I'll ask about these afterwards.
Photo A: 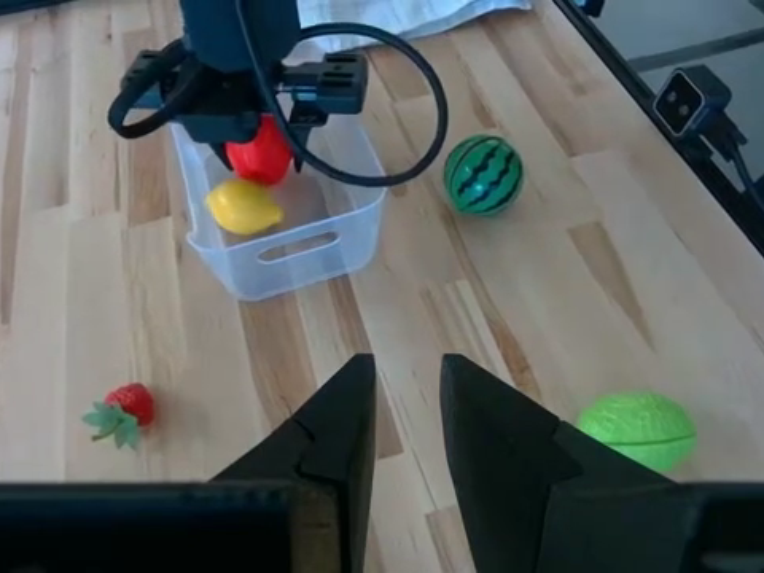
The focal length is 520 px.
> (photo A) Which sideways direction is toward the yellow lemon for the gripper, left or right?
left
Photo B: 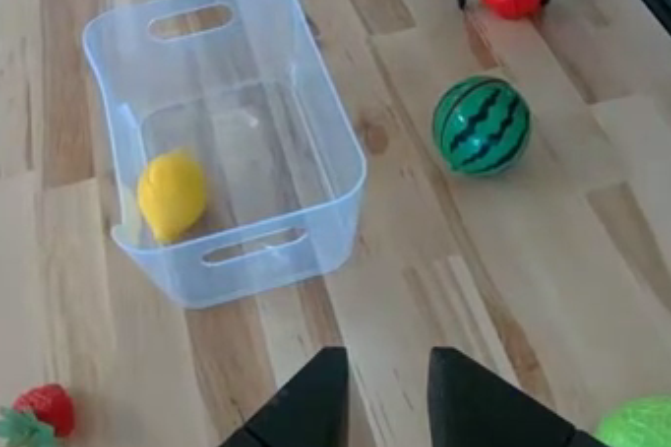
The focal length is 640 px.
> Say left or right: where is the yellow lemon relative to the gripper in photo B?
left
